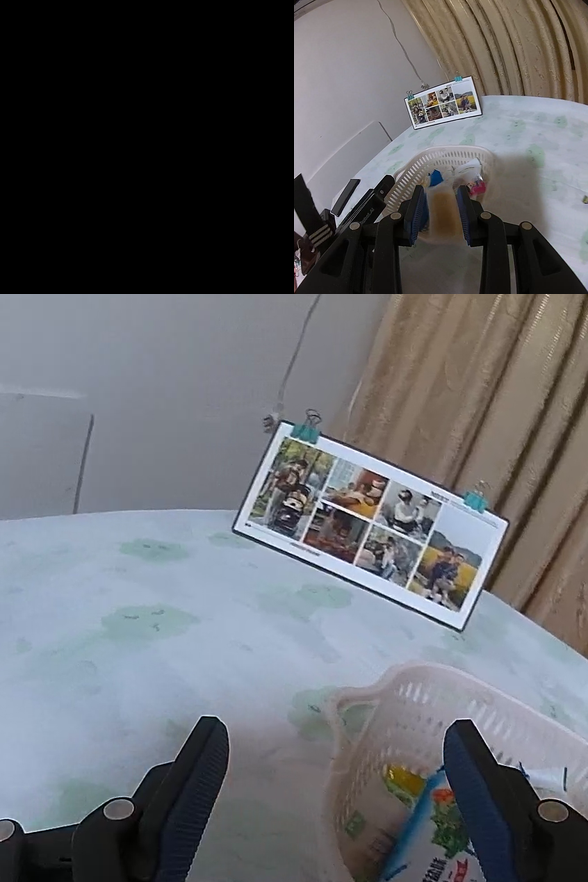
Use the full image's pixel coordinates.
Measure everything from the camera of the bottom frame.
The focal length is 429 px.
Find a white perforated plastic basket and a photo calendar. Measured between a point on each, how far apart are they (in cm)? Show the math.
White perforated plastic basket: at (479, 699), depth ≈ 22.0 cm
Photo calendar: at (371, 525), depth ≈ 46.8 cm
Difference across the image ≈ 14.9 cm
Depth difference = 46.8 - 22.0 = 24.8 cm
Distance = √(difference across the image² + depth difference²) = √(14.9² + 24.8²) = 28.9 cm
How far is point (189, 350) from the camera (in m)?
0.737
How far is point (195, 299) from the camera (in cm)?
66.4
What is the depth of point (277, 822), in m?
0.183
